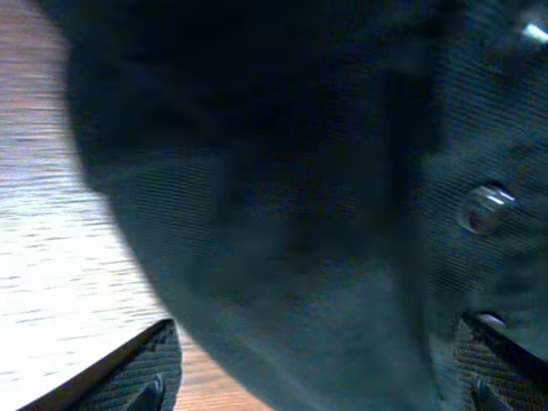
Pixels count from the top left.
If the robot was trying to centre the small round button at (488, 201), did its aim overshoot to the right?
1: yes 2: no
2
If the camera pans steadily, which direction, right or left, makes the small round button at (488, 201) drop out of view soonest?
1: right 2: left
2
